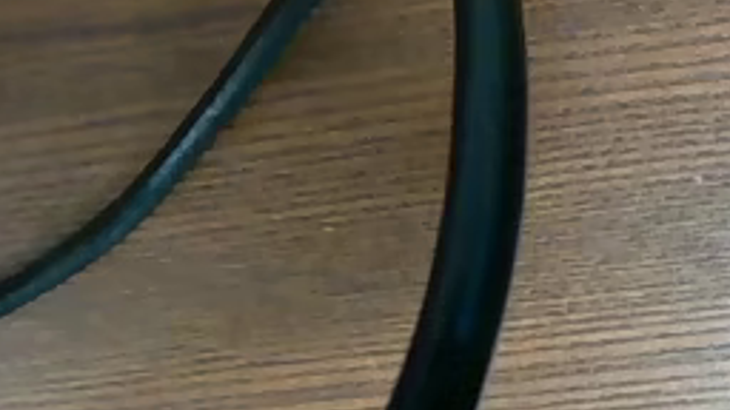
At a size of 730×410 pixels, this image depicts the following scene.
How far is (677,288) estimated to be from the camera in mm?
154

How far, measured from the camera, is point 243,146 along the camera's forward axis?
0.162 m

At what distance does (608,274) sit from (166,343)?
80 mm

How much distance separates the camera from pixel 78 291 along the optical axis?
17.1 centimetres

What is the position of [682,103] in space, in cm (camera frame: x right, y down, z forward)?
(5.3, -1.7, 15.0)

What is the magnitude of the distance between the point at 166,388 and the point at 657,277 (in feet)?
0.294

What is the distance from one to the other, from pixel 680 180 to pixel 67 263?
0.107 m

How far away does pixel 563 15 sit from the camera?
0.494ft

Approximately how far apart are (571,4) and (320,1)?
41 millimetres

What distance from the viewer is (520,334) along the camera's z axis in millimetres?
159

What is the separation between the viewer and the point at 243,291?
0.166 meters

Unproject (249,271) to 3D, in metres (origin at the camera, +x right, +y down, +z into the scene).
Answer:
(-0.020, 0.012, 0.165)

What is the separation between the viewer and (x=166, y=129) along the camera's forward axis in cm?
16.4

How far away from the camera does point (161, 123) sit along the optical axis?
0.164 metres

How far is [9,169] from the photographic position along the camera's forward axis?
0.556ft

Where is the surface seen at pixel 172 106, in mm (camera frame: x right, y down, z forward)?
(-33, -17, 163)
